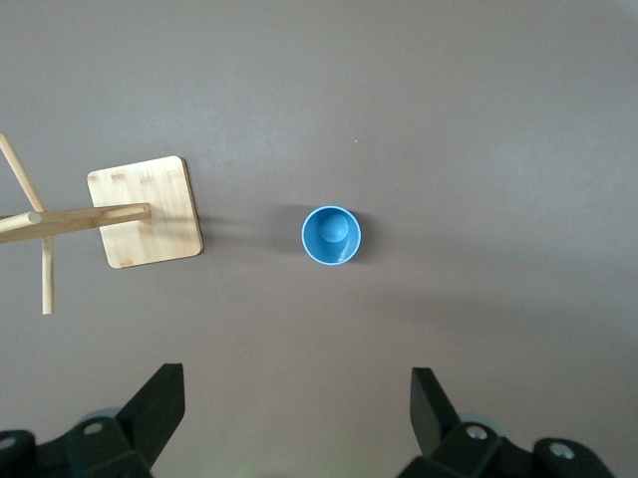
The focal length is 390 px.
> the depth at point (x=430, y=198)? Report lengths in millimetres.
Around 596 millimetres
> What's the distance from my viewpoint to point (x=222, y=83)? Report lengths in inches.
Around 23.2 inches
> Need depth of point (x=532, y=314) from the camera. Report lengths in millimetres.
Around 612 millimetres
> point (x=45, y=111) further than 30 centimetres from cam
Yes
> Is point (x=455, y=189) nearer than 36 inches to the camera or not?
Yes
